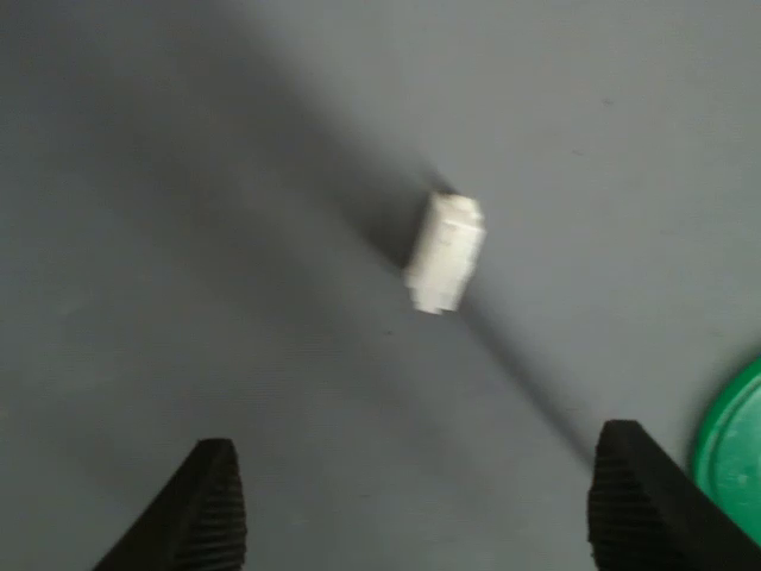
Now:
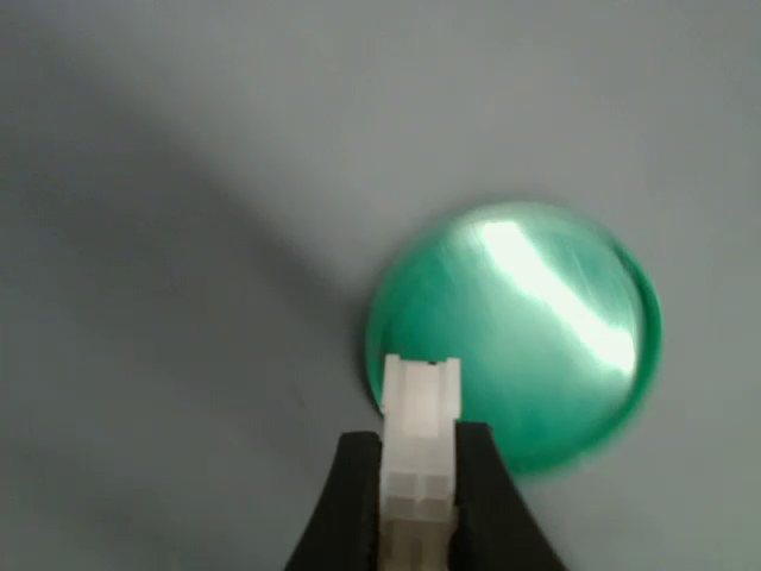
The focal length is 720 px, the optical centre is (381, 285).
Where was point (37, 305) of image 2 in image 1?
[408, 361]
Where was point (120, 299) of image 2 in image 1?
[483, 365]
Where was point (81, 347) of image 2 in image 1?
[436, 403]
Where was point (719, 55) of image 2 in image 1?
out of view
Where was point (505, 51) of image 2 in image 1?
out of view
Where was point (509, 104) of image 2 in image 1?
out of view
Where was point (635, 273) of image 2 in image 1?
out of view
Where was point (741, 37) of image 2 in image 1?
out of view
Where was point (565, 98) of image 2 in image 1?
out of view
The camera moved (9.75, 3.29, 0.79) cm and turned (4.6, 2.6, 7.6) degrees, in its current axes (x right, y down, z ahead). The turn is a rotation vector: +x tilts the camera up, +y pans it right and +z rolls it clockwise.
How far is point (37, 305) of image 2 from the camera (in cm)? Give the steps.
Match in image 1: (408, 361)
Lens distortion: small
Corrected for the turn = (408, 361) rotated by (-4.6, -2.6, -7.6) degrees = (389, 418)
Parallax in x = 389 - 37 = 352 px
Pixels from centre = 389 - 381 = 8 px
Depth = (focal length · move right - pixels from centre · move ahead) / parallax = (720 · 9.75 - 8 · 0.79) / 352 = (7020 - 6.32) / 352 = 7013.68 / 352 = 19.9 cm
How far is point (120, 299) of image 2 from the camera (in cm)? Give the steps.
Match in image 1: (483, 365)
Lens distortion: small
Corrected for the turn = (483, 365) rotated by (-4.6, -2.6, -7.6) degrees = (464, 411)
Parallax in x = 464 - 120 = 344 px
Pixels from centre = 464 - 381 = 83 px
Depth = (focal length · move right - pixels from centre · move ahead) / parallax = (720 · 9.75 - 83 · 0.79) / 344 = (7020 - 65.57) / 344 = 6954.43 / 344 = 20.2 cm
